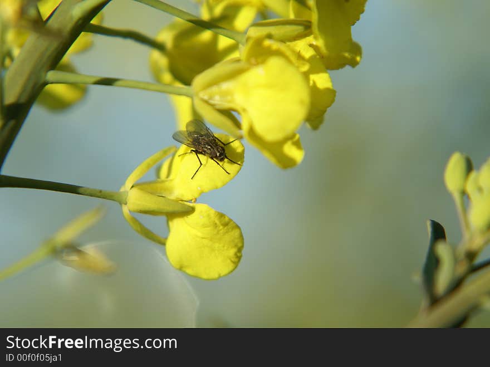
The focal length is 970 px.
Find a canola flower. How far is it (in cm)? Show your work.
Location: (185, 220)
Endpoints: (154, 154), (223, 274)
Apparent size = √((223 - 154)² + (274 - 154)²) = 138 px
Real size ≈ 1.5 cm
Depth = focal length × real size / apparent size = 970 × 1.5 / 138 = 10.5 cm
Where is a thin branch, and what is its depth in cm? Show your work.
Location: (113, 82)
Endpoints: (47, 76), (191, 91)
Apparent size = √((191 - 47)² + (91 - 76)²) = 145 px
Real size ≈ 1.5 cm
Depth = focal length × real size / apparent size = 970 × 1.5 / 145 = 10.0 cm
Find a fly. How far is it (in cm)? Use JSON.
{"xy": [202, 143], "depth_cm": 11.3}
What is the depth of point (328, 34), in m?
0.103
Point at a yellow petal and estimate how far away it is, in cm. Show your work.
Location: (257, 93)
Endpoints: (196, 77), (308, 107)
Apparent size = √((308 - 196)² + (107 - 77)²) = 116 px
Real size ≈ 1.1 cm
Depth = focal length × real size / apparent size = 970 × 1.1 / 116 = 9.2 cm
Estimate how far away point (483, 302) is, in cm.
8.1
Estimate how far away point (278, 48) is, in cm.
9.7
